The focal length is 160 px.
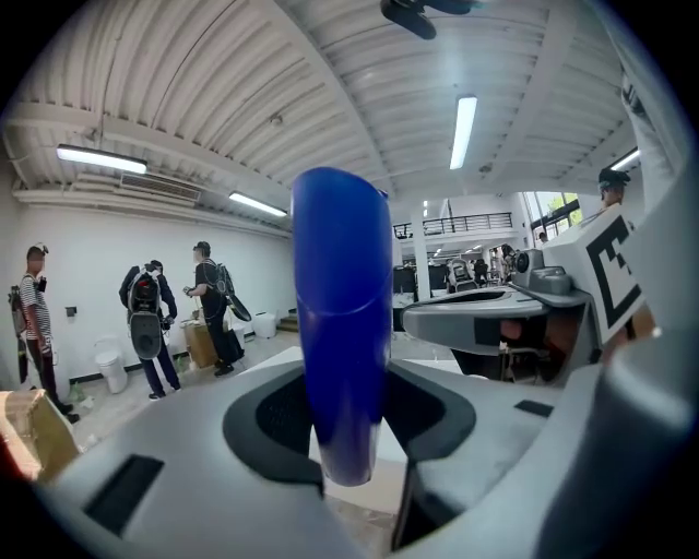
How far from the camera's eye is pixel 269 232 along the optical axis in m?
3.77

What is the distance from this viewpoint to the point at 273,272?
4312 millimetres

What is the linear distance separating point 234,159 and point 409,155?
2.52 meters

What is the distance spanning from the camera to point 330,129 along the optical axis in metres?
1.56

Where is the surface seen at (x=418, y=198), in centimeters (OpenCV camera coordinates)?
(142.3, -162.8, 298.2)

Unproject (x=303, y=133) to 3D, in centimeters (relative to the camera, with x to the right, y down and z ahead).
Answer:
(-53.9, -175.0, 157.2)

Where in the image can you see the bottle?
(343,326)

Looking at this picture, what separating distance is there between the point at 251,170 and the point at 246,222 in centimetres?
139.3

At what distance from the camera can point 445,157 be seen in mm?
2054

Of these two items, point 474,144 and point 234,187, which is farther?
point 234,187

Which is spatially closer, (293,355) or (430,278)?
(293,355)

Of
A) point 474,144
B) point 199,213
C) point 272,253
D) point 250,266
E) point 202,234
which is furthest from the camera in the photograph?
point 272,253

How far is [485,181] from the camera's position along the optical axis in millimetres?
2440

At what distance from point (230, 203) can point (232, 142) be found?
5.664 ft

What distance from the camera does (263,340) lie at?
127.26 inches

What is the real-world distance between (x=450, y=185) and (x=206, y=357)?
17.321 feet

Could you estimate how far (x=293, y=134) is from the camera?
156.2cm

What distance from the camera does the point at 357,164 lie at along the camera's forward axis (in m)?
2.31
